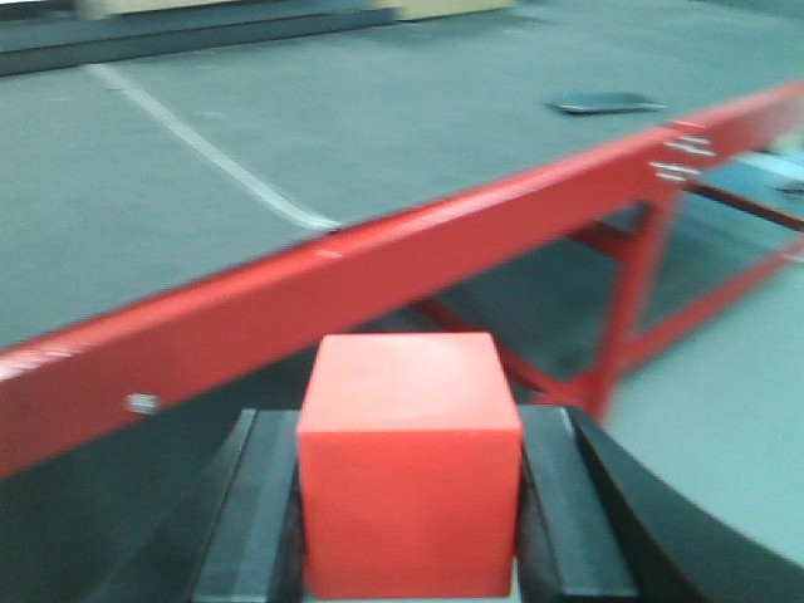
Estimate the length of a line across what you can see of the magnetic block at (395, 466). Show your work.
Physical span ≈ 3.4 cm
Endpoints: (299, 466), (521, 466)
Apparent span = 521 − 299 = 222 px
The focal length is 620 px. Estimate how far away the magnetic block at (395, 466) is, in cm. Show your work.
Distance from the camera = focal length × physical span ÷ apparent span = 620 × 3.4 ÷ 222 = 9.5 cm
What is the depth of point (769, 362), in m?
1.548
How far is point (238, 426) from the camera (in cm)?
10.4
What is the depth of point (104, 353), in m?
0.498
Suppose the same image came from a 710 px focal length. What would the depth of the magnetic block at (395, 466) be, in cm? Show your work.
Distance from the camera = focal length × physical span ÷ apparent span = 710 × 3.4 ÷ 222 = 10.9 cm
